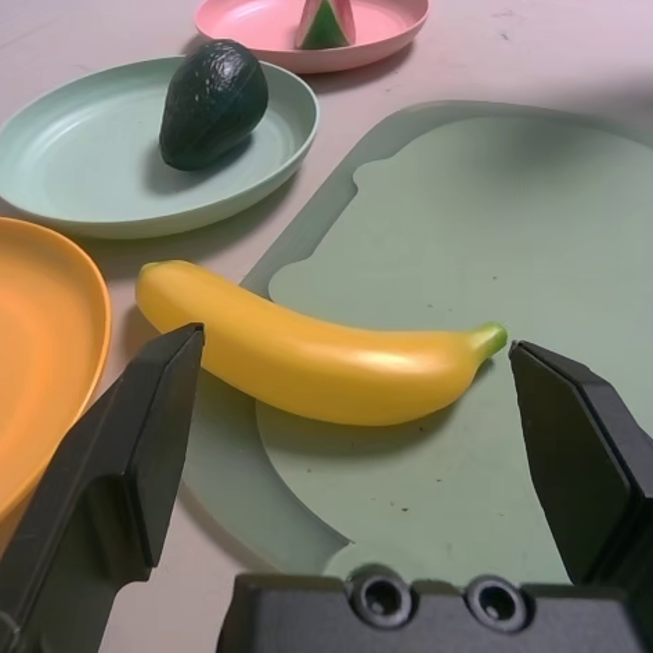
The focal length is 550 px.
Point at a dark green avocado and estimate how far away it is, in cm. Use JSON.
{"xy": [219, 93], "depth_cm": 30.2}
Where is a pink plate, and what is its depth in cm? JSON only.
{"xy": [255, 17], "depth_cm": 48.3}
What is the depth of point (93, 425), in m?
0.083
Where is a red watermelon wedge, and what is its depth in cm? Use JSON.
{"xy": [327, 26], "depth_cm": 39.6}
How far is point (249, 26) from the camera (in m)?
0.470
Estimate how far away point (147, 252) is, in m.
0.280
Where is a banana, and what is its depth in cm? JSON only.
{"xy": [314, 368], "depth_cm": 18.8}
